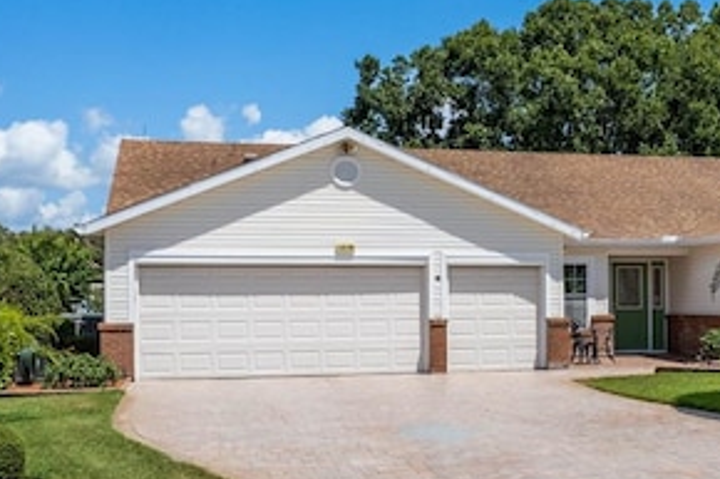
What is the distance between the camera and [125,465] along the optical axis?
12.4 metres

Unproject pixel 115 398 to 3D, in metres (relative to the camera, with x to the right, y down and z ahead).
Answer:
(-3.76, 2.47, 18.81)

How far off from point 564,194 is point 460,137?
13935mm

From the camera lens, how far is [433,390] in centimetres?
1934

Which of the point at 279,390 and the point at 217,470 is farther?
the point at 279,390

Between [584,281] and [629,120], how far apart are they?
50.4ft

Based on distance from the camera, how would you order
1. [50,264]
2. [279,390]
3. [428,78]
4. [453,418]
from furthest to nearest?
[428,78] > [50,264] > [279,390] > [453,418]

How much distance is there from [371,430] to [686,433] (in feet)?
12.9

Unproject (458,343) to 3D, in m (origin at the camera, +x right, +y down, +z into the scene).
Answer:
(1.98, 2.09, 23.17)

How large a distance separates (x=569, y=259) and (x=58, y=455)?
14.6 m

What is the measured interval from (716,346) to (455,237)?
561 cm

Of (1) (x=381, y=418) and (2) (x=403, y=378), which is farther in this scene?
(2) (x=403, y=378)

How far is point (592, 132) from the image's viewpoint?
39305 mm

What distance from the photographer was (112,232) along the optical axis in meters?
21.8

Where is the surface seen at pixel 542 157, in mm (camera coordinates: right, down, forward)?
(4739, -2131, 29675)

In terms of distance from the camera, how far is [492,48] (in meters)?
41.0

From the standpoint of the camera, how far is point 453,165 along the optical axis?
1127 inches

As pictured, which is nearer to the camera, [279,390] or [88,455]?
[88,455]

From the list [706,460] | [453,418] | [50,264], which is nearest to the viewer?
[706,460]

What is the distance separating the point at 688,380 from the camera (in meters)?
19.3

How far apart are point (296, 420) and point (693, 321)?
12.4 meters

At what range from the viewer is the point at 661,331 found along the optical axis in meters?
26.6

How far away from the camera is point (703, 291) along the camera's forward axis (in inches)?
985
